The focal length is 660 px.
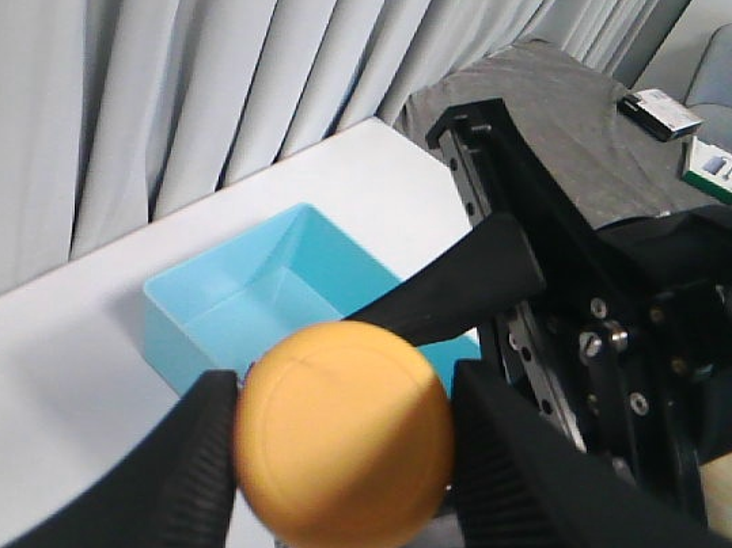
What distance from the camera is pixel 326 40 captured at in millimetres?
857

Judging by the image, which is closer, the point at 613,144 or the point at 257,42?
the point at 257,42

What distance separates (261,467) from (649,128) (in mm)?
1568

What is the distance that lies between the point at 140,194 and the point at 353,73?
407 millimetres

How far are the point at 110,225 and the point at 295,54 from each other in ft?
0.953

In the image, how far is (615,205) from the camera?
122.5 cm

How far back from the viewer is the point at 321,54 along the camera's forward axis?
0.874m

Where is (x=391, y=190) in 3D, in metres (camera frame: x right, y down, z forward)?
(0.040, -0.128, 1.015)

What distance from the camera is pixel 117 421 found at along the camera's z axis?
0.632 meters

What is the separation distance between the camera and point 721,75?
197.2cm

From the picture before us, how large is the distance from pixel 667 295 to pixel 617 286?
0.011 meters

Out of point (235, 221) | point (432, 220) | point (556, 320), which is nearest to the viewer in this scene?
point (556, 320)

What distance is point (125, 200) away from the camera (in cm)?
72.4

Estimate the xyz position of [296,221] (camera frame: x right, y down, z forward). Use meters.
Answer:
(-0.081, -0.061, 0.774)

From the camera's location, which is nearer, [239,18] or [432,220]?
[239,18]

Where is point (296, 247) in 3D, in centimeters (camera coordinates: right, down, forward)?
(-8.4, -3.2, 80.7)

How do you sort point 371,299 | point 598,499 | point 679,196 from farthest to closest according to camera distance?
1. point 679,196
2. point 371,299
3. point 598,499

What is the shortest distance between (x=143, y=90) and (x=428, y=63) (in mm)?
679

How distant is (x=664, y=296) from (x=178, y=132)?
0.667 m

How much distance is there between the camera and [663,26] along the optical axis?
2251 millimetres

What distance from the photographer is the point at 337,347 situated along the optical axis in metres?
0.112

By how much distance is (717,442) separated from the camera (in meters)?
0.171
